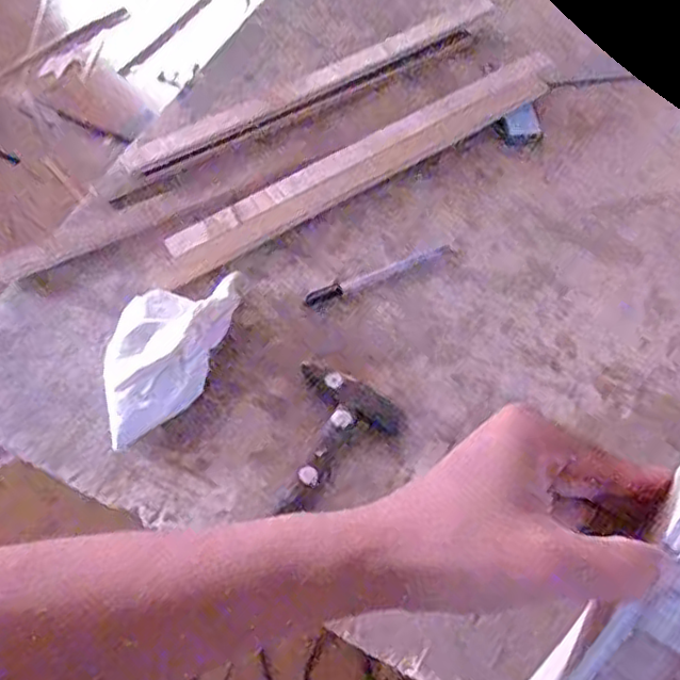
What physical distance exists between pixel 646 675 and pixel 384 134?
1.940 feet

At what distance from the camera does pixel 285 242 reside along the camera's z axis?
701 millimetres

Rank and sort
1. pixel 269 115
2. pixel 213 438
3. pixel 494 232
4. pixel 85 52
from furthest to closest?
pixel 85 52 > pixel 269 115 > pixel 494 232 > pixel 213 438

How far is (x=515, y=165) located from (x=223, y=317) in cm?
35.8

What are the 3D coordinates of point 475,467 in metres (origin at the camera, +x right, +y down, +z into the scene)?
(0.060, 0.056, 0.306)

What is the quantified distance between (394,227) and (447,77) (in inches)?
8.40

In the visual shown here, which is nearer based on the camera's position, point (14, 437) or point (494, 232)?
point (14, 437)

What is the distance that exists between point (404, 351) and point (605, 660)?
36.3 centimetres

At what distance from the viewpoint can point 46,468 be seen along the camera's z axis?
599 mm

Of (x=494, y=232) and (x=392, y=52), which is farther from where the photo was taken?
(x=392, y=52)

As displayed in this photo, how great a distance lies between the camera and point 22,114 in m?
1.991

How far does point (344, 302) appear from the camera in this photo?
66.9 cm

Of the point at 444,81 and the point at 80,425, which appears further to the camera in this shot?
the point at 444,81

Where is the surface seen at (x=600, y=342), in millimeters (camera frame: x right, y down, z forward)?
(240, 2, 640)

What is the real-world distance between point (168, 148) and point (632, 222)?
1.614 ft

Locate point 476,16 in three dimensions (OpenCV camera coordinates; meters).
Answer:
(0.170, -0.403, 0.866)

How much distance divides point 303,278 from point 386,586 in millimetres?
430

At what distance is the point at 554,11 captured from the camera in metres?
0.869

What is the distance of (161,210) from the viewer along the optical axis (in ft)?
2.352

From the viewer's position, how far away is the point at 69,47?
2.044 m

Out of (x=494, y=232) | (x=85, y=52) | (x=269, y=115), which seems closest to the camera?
(x=494, y=232)

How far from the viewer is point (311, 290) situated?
672 millimetres

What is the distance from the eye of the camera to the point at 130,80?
6.668ft
